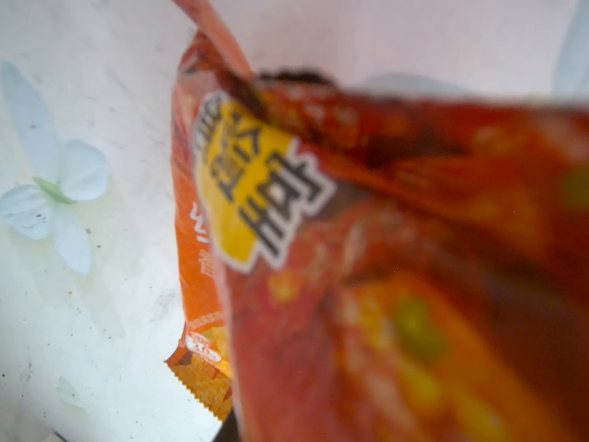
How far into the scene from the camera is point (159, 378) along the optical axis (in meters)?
0.175

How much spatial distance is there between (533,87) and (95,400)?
1.112 ft

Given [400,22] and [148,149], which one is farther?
[148,149]

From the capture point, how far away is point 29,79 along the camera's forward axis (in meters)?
0.141

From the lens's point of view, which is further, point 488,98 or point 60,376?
point 60,376

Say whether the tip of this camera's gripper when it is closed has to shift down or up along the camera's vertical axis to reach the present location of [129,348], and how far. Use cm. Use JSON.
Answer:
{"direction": "down", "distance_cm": 2.9}

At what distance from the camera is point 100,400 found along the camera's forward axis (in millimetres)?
214

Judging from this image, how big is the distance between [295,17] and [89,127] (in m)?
0.117

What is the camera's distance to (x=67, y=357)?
0.211 metres

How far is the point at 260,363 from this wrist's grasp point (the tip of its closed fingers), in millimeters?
42

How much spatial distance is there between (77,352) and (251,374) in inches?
8.96

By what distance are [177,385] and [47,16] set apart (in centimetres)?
20.4

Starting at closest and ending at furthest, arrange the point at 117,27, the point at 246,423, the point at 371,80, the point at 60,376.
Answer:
the point at 246,423, the point at 371,80, the point at 117,27, the point at 60,376

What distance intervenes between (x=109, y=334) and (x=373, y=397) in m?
0.205

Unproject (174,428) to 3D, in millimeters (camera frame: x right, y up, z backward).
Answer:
(-92, -149, -187)

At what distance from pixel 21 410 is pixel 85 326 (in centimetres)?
21.4

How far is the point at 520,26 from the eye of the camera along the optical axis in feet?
0.231

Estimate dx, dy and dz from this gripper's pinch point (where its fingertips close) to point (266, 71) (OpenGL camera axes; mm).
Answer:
(-14, 109, -6)

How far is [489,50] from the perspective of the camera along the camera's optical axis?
0.243 ft

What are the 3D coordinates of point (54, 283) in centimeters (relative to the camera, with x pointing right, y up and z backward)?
(-17.5, -4.3, -18.7)

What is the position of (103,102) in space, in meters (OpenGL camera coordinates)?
(-0.093, 0.054, -0.129)

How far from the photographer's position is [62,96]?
0.137 meters

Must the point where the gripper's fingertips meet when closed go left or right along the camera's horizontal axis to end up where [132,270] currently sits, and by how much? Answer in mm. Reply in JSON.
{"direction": "left", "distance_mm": 102}

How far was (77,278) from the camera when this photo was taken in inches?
6.92

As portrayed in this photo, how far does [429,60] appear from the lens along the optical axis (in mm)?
80

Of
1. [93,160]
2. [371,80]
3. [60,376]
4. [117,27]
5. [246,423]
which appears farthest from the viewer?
[60,376]

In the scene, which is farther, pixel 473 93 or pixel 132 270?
pixel 132 270
